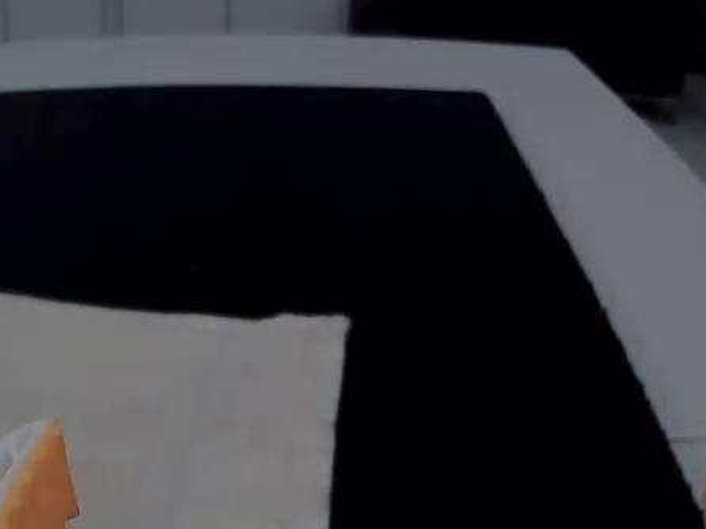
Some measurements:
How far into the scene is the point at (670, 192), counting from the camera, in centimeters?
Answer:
Its depth is about 71.6 centimeters.
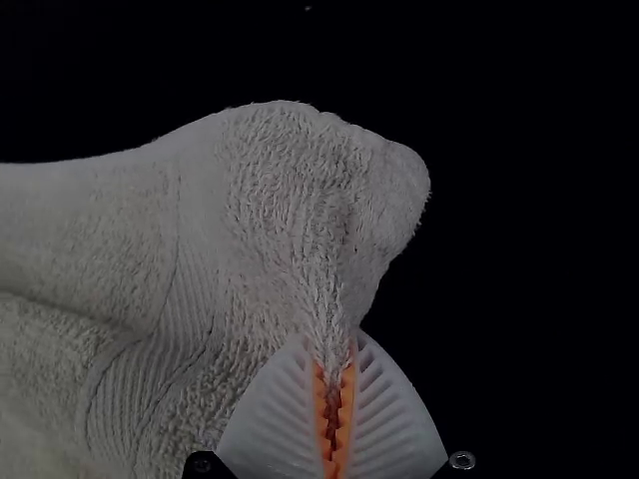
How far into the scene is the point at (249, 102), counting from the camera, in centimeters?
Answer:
Its depth is about 22.4 centimeters.
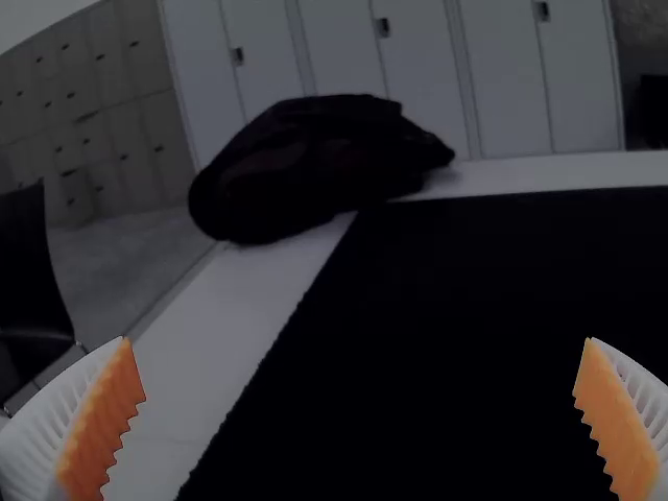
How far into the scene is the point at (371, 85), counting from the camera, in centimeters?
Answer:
Its depth is about 328.2 centimeters.
